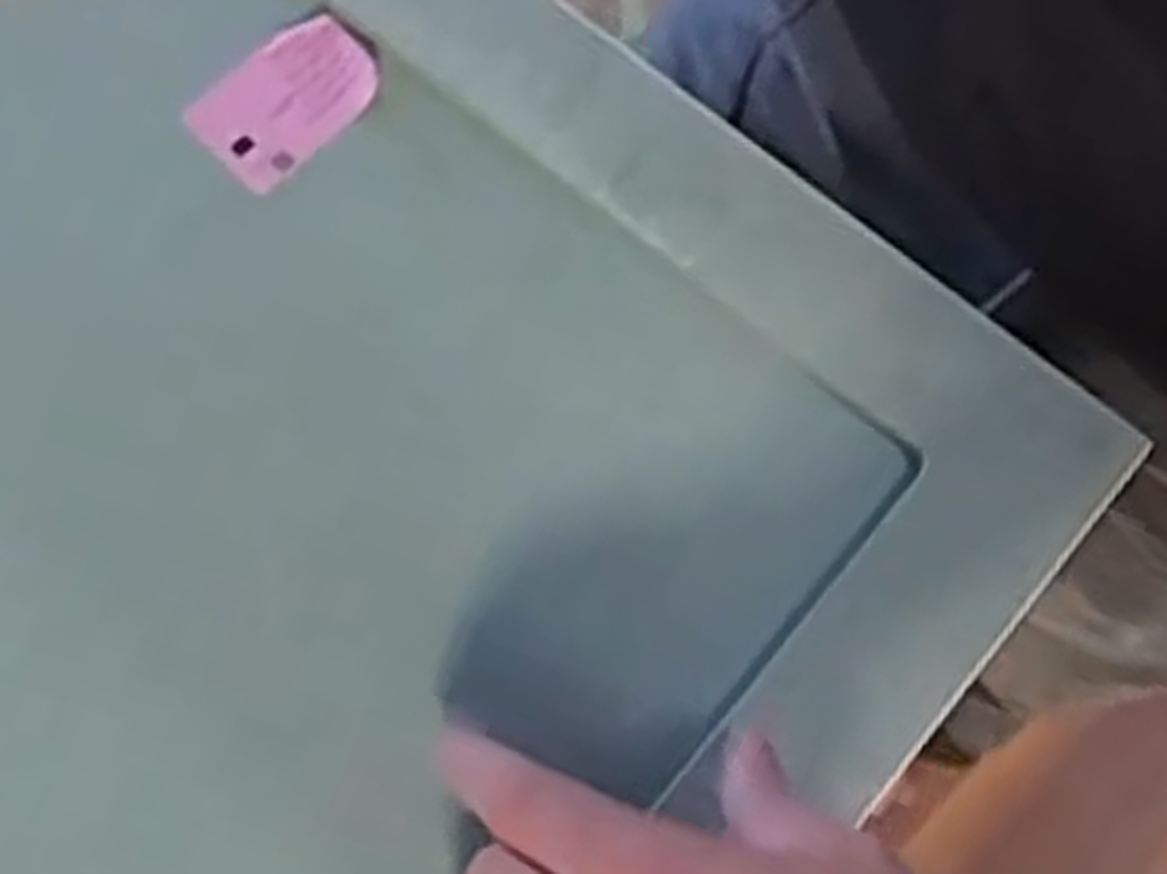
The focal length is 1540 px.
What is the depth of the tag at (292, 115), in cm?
50.6
